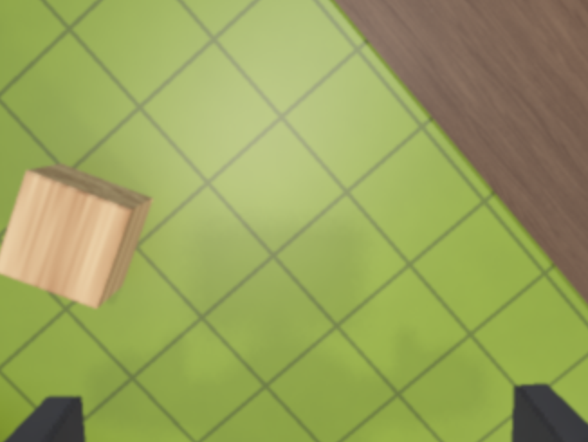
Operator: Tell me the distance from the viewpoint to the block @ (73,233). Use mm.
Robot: 334 mm
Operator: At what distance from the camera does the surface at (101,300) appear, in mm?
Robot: 344 mm
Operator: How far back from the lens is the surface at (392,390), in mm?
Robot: 391 mm
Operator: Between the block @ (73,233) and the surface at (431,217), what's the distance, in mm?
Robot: 174 mm
